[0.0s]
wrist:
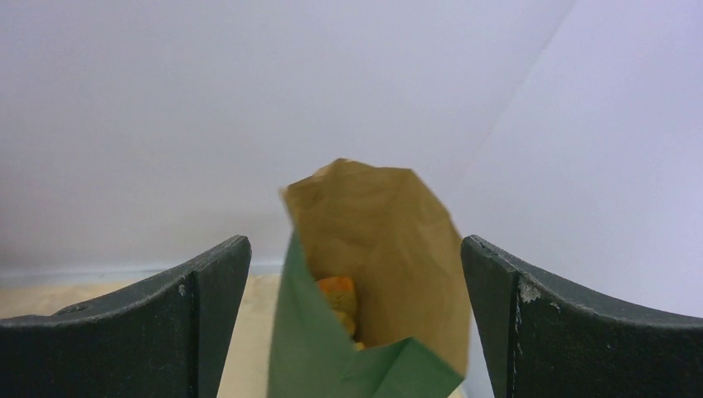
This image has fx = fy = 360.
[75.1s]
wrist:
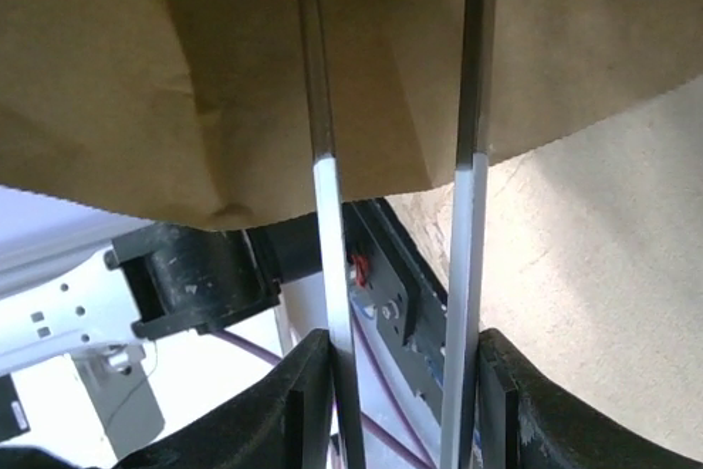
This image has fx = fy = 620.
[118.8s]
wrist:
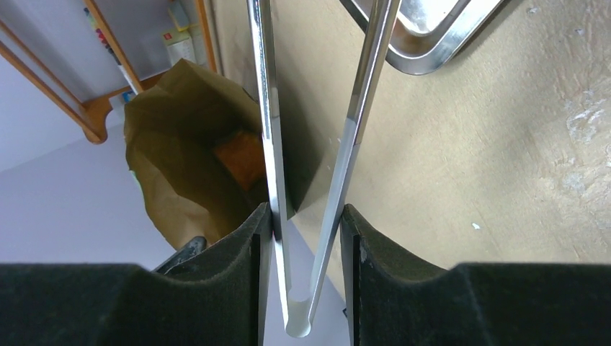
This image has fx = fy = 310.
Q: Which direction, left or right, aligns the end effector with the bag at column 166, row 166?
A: Left
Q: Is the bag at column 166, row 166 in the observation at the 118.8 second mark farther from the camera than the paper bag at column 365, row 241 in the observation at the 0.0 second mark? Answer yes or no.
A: No
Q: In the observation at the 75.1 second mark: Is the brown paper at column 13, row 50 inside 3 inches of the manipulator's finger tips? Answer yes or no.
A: No
